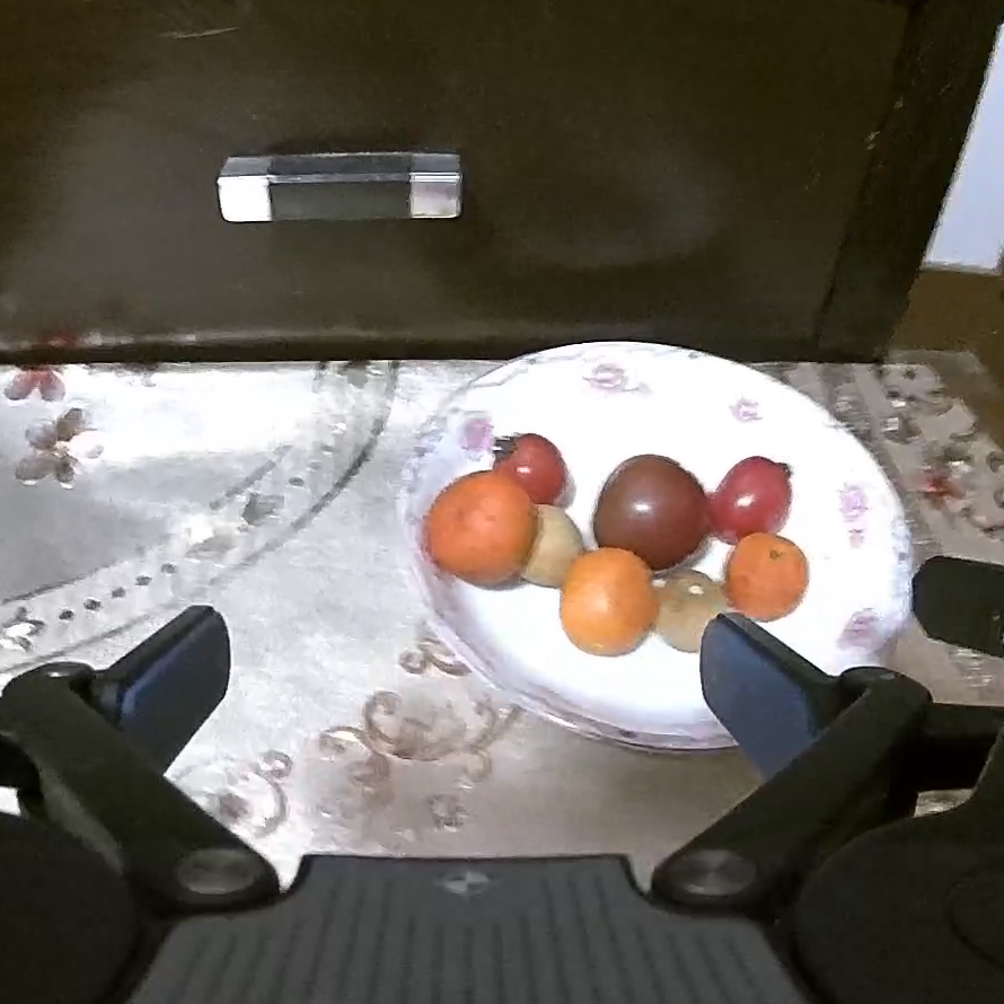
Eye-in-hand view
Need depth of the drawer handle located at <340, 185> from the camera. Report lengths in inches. I'd estimate 11.8in.
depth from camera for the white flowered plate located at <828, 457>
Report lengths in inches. 12.1in or so.
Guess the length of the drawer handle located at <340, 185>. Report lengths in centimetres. About 9.2cm.
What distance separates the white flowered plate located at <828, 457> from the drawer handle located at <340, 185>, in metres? Approximately 0.214m.
